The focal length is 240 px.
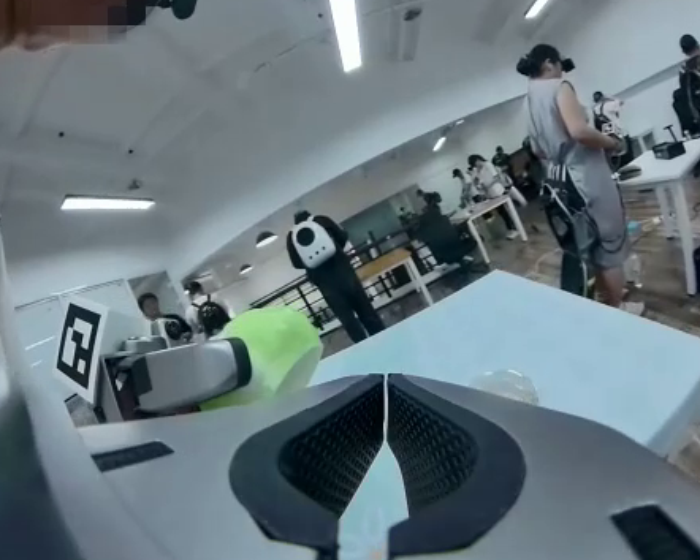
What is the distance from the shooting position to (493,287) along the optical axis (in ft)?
2.350

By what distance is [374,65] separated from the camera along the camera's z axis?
2.600 meters

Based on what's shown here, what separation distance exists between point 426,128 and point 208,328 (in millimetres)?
3571

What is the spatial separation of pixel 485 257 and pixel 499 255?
251 millimetres

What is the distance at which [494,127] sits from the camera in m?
4.007

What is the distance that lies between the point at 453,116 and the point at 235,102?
300.6 cm

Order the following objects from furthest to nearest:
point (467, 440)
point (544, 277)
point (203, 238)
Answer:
point (203, 238) → point (544, 277) → point (467, 440)

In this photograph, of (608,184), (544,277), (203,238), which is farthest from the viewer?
(203,238)

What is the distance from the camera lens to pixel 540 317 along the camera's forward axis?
44.9 cm

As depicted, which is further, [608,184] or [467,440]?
[608,184]

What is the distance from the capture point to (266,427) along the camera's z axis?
78mm

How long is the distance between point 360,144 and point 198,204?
2567 millimetres

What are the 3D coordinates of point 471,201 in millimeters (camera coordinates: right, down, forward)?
(1650, -1072, 2906)

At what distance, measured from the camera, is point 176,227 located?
3.478m

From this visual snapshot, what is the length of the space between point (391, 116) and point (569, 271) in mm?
2981

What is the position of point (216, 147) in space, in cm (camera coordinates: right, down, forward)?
(-198.7, -182.1, 301.6)

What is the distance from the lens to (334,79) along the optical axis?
268.4cm

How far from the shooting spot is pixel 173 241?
3559 millimetres

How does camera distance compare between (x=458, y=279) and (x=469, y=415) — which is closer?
(x=469, y=415)

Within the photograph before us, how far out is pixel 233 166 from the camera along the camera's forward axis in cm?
313.5

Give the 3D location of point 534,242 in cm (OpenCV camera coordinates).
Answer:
(229.0, -43.0, 242.9)

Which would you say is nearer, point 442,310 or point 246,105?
point 442,310

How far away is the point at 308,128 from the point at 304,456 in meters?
3.613
